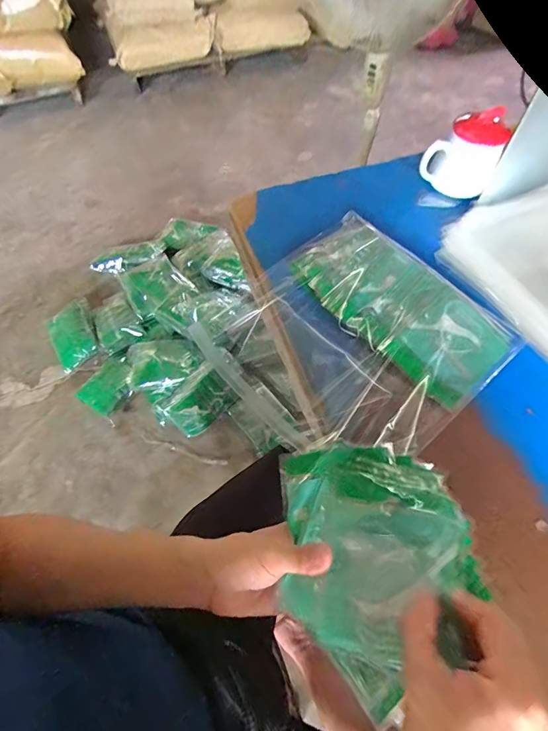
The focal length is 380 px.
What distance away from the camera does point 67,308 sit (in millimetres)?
1338

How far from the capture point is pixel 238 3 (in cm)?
186.3

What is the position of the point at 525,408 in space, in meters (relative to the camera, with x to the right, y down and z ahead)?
(0.296, 0.051, 0.451)

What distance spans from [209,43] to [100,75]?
506 mm

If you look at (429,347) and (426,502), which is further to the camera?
(429,347)

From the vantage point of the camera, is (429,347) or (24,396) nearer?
(429,347)

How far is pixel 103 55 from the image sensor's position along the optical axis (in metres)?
1.82

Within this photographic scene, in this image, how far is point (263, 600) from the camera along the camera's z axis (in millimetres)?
335

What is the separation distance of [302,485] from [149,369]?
903 mm

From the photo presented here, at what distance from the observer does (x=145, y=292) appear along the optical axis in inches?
47.81

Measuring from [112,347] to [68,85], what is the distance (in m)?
1.36

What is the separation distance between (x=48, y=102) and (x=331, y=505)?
2.25 meters

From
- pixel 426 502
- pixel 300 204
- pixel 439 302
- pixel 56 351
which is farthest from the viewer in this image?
pixel 56 351

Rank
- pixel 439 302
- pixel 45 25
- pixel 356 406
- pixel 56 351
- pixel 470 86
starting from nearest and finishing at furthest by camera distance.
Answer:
1. pixel 356 406
2. pixel 439 302
3. pixel 56 351
4. pixel 45 25
5. pixel 470 86

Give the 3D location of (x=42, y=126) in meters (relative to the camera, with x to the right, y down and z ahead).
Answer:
(-1.025, -1.057, 1.697)

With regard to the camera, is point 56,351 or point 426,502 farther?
point 56,351

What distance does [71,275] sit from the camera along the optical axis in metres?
1.46

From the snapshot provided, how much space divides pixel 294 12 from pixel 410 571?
2.66 m

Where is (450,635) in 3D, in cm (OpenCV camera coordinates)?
(12.1, 18.5, 26.4)

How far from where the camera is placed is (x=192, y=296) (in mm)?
1182

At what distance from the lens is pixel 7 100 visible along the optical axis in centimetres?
176.6

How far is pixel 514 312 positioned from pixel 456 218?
0.17 m

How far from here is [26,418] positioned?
122.7 centimetres
